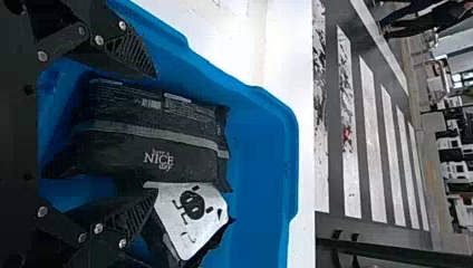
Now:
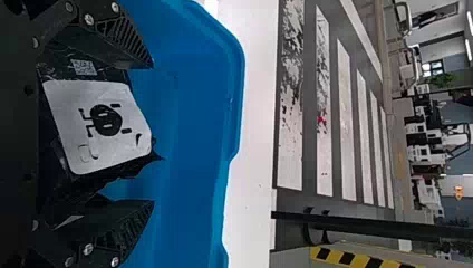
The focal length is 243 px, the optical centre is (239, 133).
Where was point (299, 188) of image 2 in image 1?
[326, 210]
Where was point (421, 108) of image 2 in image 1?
[453, 122]
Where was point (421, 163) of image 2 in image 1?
[457, 181]
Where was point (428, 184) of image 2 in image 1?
[468, 204]
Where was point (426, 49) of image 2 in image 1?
[455, 59]
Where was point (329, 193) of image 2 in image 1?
[358, 215]
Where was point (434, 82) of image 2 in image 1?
[467, 93]
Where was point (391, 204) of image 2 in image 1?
[425, 227]
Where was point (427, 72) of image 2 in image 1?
[458, 83]
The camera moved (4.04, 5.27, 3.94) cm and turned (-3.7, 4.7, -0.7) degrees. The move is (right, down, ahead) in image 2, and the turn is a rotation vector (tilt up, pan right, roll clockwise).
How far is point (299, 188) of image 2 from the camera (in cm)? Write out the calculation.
In image 1: (326, 210)
Lens distortion: small
Without the rotation = (326, 210) rotated by (3.7, -4.7, 0.7) degrees = (302, 192)
Shift in y = 192 - 188 = 4 px, too small to triangulate
Estimated depth ≈ 208.6 cm
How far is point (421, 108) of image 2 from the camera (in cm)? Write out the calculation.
In image 1: (453, 122)
Lens distortion: small
Without the rotation = (453, 122) rotated by (3.7, -4.7, 0.7) degrees = (421, 110)
Shift in y = 110 - 108 = 2 px, too small to triangulate
Estimated depth ≈ 620.4 cm
